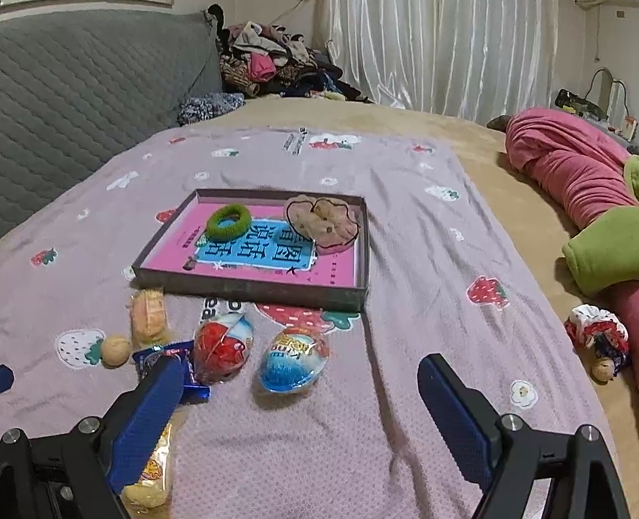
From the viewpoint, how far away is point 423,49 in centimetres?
204.2

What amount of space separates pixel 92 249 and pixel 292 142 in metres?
0.59

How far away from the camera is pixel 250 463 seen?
0.20 m

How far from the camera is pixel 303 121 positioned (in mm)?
1101

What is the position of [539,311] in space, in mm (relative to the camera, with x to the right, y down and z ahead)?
(304, 68, 349)

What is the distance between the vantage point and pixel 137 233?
467mm

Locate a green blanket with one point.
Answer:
[632, 251]

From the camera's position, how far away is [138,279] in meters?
0.37

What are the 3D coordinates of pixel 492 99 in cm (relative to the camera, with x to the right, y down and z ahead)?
(157.6, -145.4, 224.8)

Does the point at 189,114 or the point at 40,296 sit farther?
the point at 189,114

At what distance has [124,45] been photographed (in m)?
0.79

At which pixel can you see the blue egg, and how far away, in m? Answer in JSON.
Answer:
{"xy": [293, 361], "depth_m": 0.239}

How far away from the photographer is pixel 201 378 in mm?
256

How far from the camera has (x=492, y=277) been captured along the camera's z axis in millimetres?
399

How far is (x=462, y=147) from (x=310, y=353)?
39.33 inches

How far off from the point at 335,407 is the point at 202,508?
0.14 metres

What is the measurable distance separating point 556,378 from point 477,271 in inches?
7.66

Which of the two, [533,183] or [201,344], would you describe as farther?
[533,183]

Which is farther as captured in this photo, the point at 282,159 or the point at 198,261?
the point at 282,159
